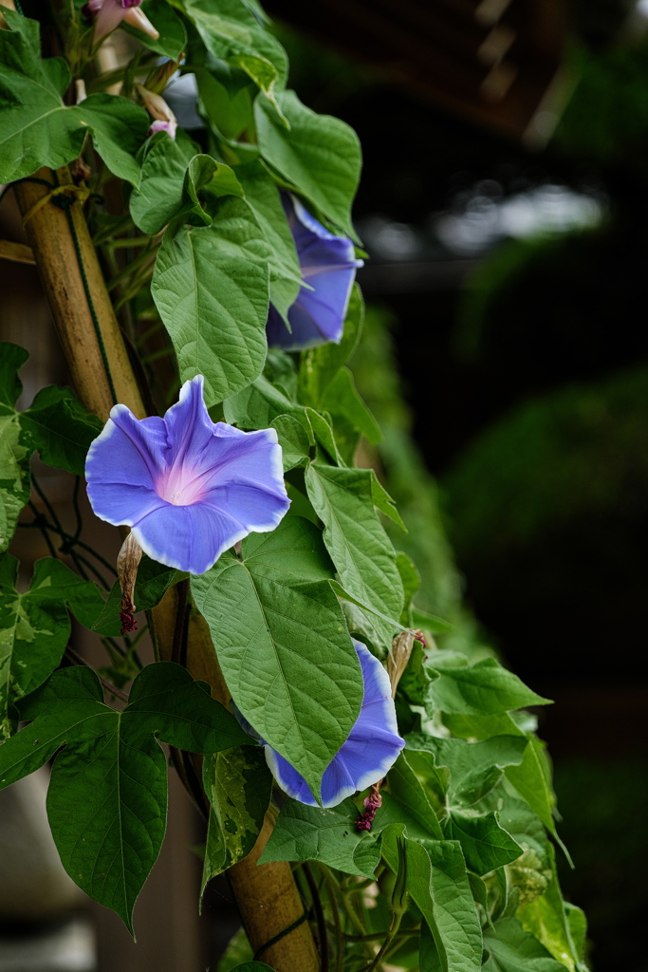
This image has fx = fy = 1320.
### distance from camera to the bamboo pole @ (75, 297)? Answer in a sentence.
The distance from the camera to the bamboo pole @ (75, 297) is 64.4 centimeters.

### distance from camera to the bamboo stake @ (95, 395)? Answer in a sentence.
The distance from the camera to the bamboo stake @ (95, 395) is 64.3 centimeters.

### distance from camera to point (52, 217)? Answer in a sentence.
The distance from the camera to point (52, 217) is 64.6 centimeters.

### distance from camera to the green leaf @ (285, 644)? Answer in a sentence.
The distance from the camera to the green leaf @ (285, 644) is 56.5 centimeters.

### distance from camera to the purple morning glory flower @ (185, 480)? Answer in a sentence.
The distance from the camera to the purple morning glory flower @ (185, 480) is 58.1 centimeters.

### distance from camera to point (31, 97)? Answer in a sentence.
The distance from the camera to point (31, 97) is 61.8 centimeters.

